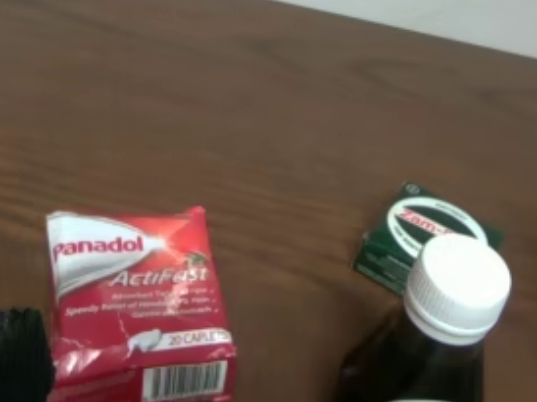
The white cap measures 2.9 centimeters across.
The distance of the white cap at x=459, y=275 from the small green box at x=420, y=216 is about 15.4 centimeters.
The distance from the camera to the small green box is 34.8 centimeters.
